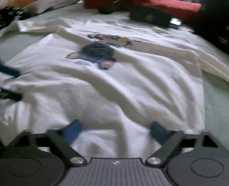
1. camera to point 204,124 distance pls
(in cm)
14.5
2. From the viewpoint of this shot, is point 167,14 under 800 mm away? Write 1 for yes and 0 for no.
1
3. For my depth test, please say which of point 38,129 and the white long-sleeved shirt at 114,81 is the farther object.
white long-sleeved shirt at 114,81
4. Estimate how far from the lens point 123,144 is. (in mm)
133
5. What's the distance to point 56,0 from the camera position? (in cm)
92.9
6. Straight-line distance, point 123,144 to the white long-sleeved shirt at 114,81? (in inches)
3.8
